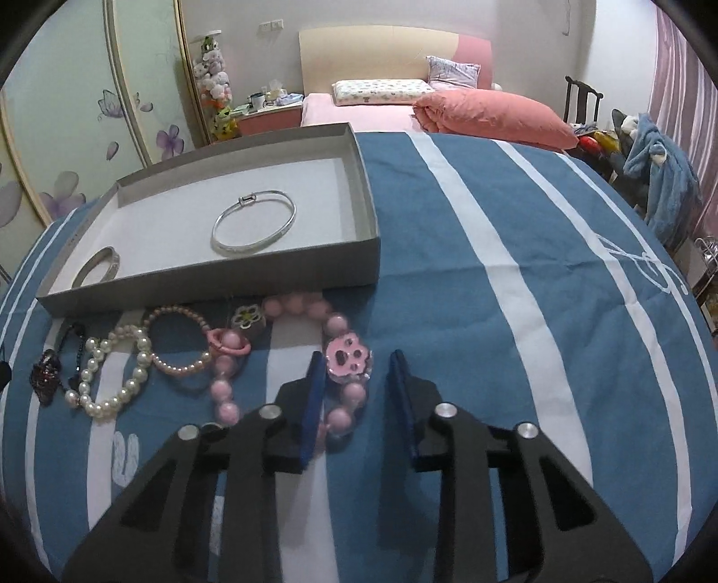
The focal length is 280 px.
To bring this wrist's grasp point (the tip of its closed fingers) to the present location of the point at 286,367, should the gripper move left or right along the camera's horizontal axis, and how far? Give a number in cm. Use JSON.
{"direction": "left", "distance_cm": 3.7}

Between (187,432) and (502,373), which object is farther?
(502,373)

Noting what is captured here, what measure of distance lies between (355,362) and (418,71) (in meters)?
2.258

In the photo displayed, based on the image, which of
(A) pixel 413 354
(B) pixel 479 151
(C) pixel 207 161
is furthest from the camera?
(B) pixel 479 151

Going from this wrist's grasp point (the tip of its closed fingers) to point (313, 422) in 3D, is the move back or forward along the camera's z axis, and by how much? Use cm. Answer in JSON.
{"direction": "back", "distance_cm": 4.7}

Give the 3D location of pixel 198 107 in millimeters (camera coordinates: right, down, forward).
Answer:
(-1249, -1453, 1526)

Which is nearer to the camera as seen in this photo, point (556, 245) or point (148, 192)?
point (556, 245)

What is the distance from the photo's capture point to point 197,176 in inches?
10.51

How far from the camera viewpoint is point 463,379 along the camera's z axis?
0.123m

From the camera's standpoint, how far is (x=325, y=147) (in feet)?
0.891

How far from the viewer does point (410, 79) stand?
156.8 cm

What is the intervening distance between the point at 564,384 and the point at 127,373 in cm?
25.9

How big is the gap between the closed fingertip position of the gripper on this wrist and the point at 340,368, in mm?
13

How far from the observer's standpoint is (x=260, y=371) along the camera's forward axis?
0.423ft

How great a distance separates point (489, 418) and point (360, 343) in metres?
0.073

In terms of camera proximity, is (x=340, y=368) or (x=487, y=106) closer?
(x=340, y=368)

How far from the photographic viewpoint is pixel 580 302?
0.147 metres

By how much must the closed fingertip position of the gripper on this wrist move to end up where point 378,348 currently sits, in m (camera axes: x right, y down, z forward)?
(0.009, -0.009, 0.007)

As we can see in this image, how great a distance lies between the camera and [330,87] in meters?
1.623

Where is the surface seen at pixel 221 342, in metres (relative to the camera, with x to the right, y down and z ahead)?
(-0.070, 0.026, 0.129)

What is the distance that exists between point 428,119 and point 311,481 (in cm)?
139.3

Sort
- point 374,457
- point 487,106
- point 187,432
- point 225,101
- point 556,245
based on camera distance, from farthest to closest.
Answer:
point 225,101
point 487,106
point 556,245
point 374,457
point 187,432

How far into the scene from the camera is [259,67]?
145.3 centimetres

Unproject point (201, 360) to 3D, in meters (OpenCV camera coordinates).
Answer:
(-0.080, 0.035, 0.122)

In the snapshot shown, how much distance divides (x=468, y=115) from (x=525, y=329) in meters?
1.057

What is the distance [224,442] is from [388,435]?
7.1 cm

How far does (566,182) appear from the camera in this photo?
26.1 cm
